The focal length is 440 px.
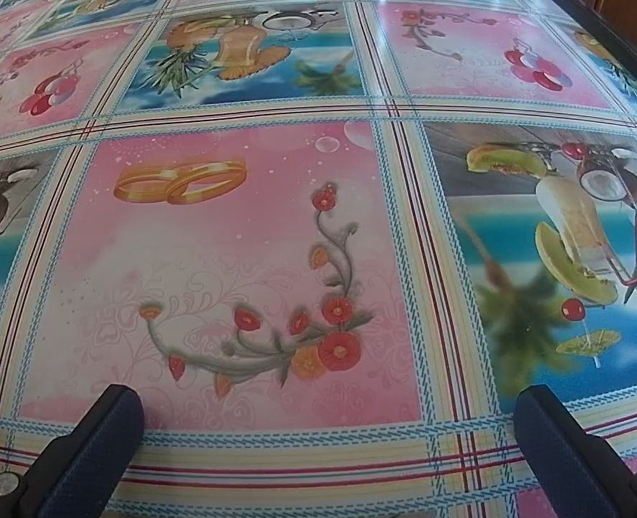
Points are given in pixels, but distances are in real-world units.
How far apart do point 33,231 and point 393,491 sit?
0.511ft

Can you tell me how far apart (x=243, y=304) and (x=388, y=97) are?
0.395 ft

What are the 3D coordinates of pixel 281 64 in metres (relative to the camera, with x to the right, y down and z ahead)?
(-0.019, -0.101, 0.213)

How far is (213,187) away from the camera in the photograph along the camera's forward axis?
6.23 inches

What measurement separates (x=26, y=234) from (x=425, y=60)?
209 mm

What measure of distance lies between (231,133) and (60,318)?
0.100m

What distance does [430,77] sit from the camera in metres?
0.205

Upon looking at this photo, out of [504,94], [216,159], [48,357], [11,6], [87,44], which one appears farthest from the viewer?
[11,6]

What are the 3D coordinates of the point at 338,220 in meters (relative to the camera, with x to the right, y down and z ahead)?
(0.007, -0.013, 0.148)

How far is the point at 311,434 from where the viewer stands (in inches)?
4.17

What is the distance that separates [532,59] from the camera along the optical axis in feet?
0.734

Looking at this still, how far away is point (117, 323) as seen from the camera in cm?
12.5

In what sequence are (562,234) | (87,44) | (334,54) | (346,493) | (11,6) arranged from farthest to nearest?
(11,6)
(87,44)
(334,54)
(562,234)
(346,493)

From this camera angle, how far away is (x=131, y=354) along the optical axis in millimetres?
120

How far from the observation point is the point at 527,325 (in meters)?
0.123

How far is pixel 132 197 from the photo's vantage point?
15.7 centimetres

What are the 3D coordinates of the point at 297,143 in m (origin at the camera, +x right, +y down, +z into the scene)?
(-0.009, -0.046, 0.172)

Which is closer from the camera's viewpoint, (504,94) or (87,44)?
(504,94)

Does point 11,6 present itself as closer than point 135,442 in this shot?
No

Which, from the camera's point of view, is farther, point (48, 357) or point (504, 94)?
point (504, 94)

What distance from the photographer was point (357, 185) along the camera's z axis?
0.158 m

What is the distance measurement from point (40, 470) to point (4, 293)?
0.307ft
